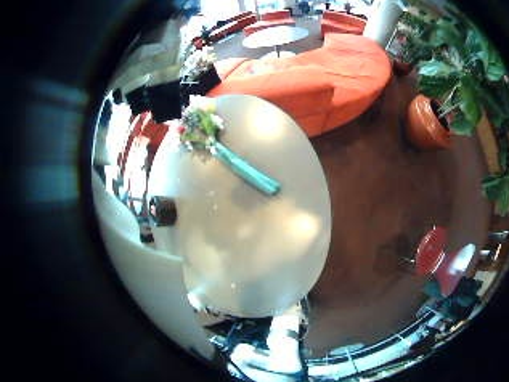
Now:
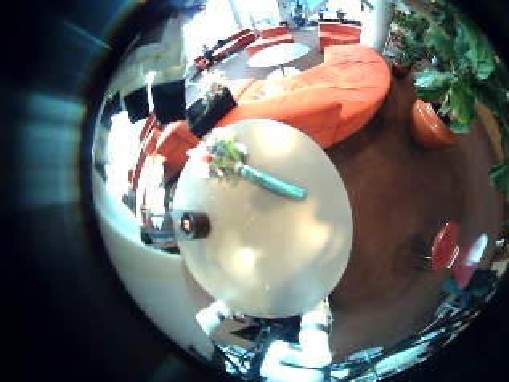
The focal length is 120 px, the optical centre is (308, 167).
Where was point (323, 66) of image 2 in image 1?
[320, 51]
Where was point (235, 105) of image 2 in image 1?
[219, 81]
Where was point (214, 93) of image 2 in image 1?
[199, 70]
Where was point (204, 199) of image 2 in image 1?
[174, 181]
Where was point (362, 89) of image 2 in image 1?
[358, 77]
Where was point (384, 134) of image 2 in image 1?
[377, 128]
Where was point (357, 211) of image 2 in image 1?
[341, 205]
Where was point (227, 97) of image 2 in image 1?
[211, 72]
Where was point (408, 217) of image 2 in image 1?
[394, 216]
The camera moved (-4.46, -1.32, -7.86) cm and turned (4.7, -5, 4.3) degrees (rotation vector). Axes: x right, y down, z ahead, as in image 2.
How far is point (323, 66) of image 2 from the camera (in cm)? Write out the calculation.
In image 1: (320, 51)
Lens distortion: too large to triangulate
Estimated depth ≈ 120.5 cm
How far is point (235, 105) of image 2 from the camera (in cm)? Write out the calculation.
In image 1: (219, 81)
Lens distortion: too large to triangulate
Estimated depth ≈ 74.9 cm
